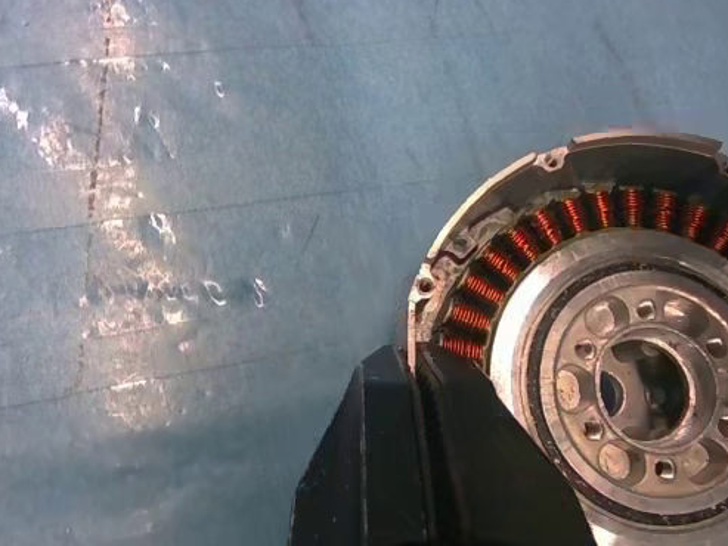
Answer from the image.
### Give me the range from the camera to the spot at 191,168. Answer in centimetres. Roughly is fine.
roughly 13 centimetres

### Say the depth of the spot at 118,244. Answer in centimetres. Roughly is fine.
roughly 12 centimetres

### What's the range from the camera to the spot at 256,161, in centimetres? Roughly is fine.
roughly 14 centimetres

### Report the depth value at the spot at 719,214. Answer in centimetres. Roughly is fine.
roughly 12 centimetres

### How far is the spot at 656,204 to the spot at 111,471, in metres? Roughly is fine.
roughly 0.12 metres

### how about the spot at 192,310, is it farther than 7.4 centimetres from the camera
yes

